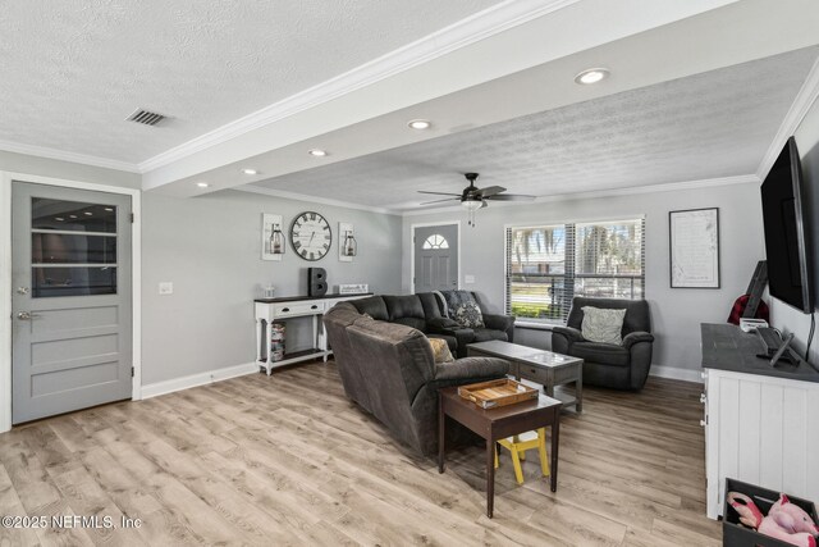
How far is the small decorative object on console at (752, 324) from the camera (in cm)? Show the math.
Endpoints: (739, 325), (768, 326)
Real size ≈ 25.6 cm
Apparent size = √((768 − 739)² + (326 − 325)²) = 29 px
Focal length ≈ 390 px
Depth = focal length × real size / apparent size = 390 × 25.6 / 29 = 344.3 cm
